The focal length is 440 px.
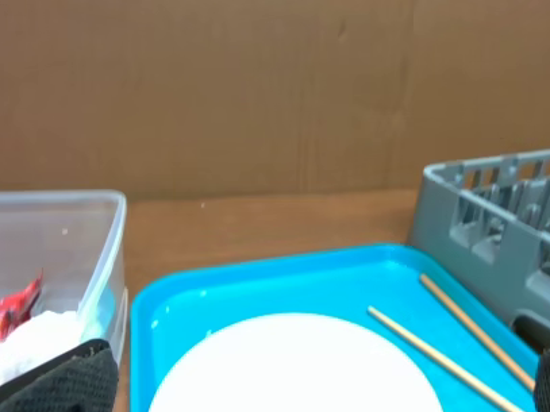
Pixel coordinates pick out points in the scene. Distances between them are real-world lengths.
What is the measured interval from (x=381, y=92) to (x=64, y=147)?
0.42 metres

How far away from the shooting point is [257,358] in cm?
34.0

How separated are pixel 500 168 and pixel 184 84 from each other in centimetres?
40.9

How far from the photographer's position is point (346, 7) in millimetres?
553

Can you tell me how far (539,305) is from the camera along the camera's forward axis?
34.5 centimetres

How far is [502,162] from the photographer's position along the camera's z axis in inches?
20.36

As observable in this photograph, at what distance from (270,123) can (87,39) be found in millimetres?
235

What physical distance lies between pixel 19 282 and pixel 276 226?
274mm

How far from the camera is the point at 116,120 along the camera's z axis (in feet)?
1.88

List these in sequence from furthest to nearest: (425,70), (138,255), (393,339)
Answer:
(425,70) > (138,255) > (393,339)

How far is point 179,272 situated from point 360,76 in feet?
1.15

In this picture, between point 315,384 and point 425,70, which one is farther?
point 425,70

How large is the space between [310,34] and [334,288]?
32.7cm

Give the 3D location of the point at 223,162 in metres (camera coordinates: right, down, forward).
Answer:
(-0.068, -0.059, 0.617)

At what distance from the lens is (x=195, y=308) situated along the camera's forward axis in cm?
40.5

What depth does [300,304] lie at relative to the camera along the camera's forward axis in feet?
1.35

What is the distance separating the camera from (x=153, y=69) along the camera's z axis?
21.80 inches

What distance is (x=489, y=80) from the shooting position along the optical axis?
2.048 ft

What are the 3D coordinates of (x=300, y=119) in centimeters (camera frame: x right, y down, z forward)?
(3.7, -11.9, 60.7)

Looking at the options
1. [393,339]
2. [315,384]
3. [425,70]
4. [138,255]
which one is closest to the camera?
[315,384]

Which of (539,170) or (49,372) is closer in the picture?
(49,372)

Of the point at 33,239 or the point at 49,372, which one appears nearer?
the point at 49,372

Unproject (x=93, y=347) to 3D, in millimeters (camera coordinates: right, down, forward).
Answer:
(-36, 29, 93)
